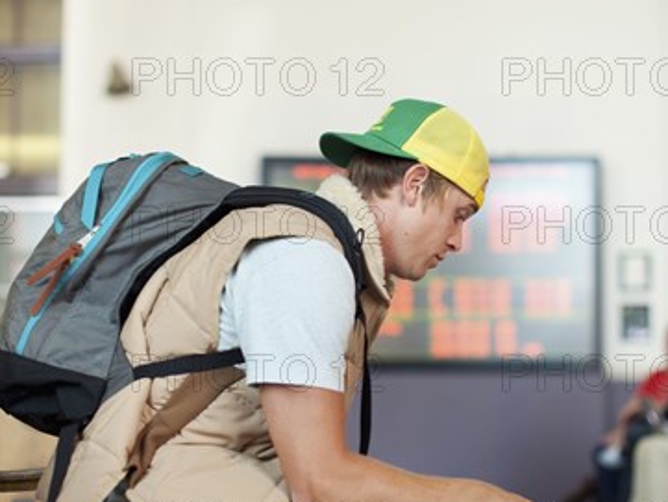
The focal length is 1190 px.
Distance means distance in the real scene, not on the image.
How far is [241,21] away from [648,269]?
9.07 feet

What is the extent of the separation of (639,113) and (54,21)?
3497mm

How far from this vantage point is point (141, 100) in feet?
22.7

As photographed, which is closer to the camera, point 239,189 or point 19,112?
point 239,189

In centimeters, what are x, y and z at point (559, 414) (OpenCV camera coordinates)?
(129, 93, 678)

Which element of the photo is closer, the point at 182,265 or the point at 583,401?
the point at 182,265

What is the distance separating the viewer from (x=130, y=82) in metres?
6.91

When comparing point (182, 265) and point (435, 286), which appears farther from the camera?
point (435, 286)

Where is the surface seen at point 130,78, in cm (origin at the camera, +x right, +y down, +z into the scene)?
(-119, -100, 692)

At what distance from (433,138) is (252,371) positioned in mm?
455

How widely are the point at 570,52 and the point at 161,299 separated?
5986mm

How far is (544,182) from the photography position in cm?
685

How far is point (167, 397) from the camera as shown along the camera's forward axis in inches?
54.8

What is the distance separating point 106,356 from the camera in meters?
1.39

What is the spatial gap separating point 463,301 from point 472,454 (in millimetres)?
889

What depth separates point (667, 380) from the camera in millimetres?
6430

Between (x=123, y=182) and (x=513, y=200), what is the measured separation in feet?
17.9

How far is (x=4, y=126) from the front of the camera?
7.00 meters

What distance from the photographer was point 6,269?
6.74m

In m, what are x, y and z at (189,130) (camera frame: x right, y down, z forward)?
(-0.84, -0.70, 6.88)

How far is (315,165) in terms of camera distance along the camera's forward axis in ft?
22.4
